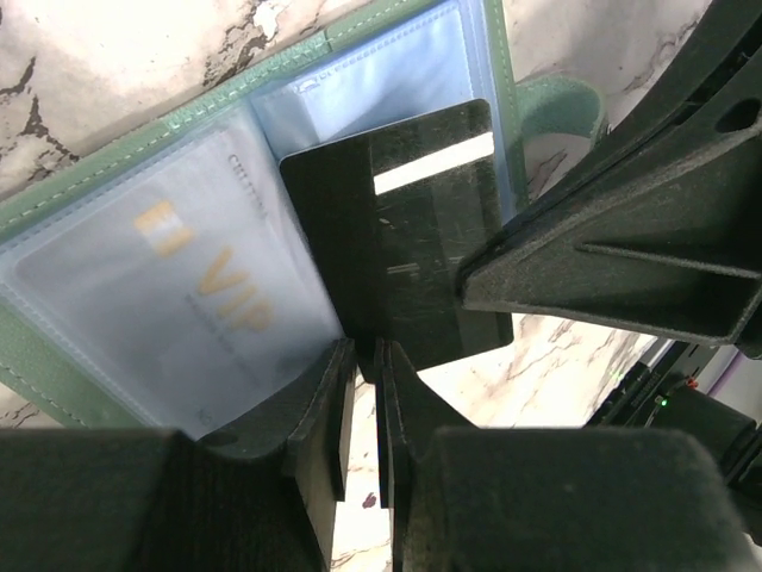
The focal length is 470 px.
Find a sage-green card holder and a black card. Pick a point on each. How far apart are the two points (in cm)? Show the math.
Sage-green card holder: pixel (164, 300), depth ≈ 11.3 cm
Black card: pixel (395, 201), depth ≈ 12.5 cm
Offset across the image ≈ 6.2 cm
Depth offset = 12.5 − 11.3 = 1.2 cm
Distance = √(offset across the image² + depth offset²) = √(6.2² + 1.2²) = 6.3 cm
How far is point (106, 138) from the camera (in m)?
0.098
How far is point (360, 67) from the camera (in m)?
0.114
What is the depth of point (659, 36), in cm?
19.6
